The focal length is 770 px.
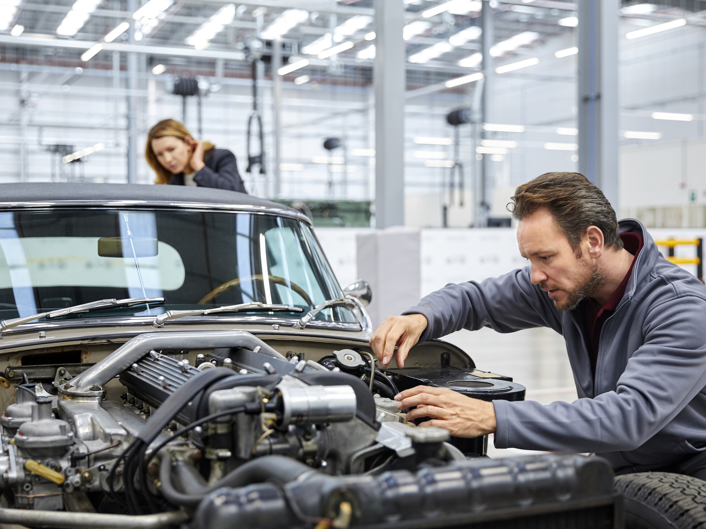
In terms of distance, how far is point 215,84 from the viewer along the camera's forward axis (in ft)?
45.8

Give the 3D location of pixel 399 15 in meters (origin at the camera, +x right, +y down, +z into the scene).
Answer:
(0.47, -2.50, 7.74)

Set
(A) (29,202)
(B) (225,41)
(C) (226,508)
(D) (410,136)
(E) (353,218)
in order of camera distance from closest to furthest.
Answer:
(C) (226,508), (A) (29,202), (E) (353,218), (B) (225,41), (D) (410,136)

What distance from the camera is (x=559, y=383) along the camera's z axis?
24.1 ft

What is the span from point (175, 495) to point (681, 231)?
13289mm

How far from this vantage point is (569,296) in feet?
7.70

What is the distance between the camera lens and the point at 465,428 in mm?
1939

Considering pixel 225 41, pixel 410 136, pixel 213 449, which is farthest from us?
pixel 410 136

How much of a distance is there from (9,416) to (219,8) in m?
18.1

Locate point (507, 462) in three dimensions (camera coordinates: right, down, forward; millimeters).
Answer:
(306, 393, 1526)

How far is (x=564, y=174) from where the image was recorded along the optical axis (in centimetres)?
238

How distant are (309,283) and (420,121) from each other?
95.9ft

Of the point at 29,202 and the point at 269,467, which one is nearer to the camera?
the point at 269,467

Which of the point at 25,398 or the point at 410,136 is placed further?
the point at 410,136

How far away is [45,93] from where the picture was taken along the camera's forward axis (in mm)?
23195

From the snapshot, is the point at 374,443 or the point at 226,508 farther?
the point at 374,443

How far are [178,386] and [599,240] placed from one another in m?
1.29

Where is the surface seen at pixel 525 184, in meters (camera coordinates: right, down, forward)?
(0.53, -0.25, 2.35)

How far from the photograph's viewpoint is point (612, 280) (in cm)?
238

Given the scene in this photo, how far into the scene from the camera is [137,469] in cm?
188

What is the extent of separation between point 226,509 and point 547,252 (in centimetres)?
132

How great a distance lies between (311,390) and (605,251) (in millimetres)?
1111

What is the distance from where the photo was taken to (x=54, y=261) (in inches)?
112
